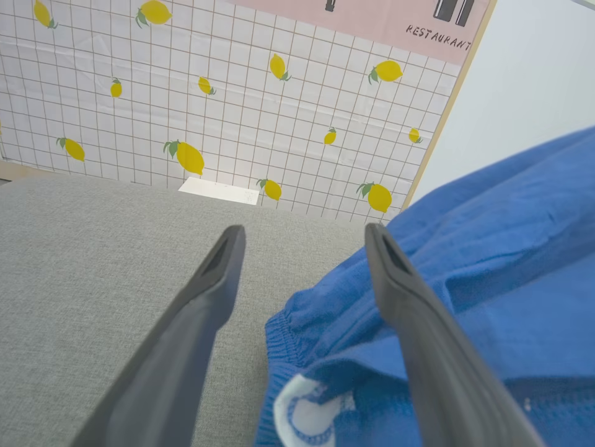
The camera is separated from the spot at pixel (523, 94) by 94.5 cm.
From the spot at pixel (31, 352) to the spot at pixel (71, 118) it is 86.8 cm.
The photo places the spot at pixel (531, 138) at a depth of 101.7 cm.
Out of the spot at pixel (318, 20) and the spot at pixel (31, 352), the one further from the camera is the spot at pixel (318, 20).
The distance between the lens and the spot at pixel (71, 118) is 81.4 cm.
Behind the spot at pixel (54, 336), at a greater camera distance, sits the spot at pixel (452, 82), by 58.3 cm.
